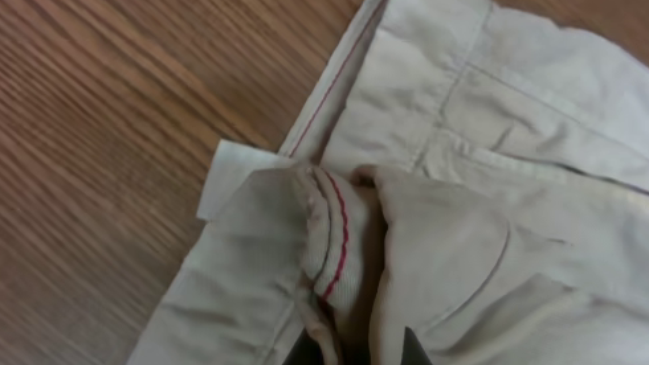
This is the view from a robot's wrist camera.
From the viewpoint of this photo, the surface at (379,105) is 7.7 inches away.
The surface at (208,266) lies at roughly 7.4 inches from the camera.
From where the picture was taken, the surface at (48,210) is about 7.4 inches away.
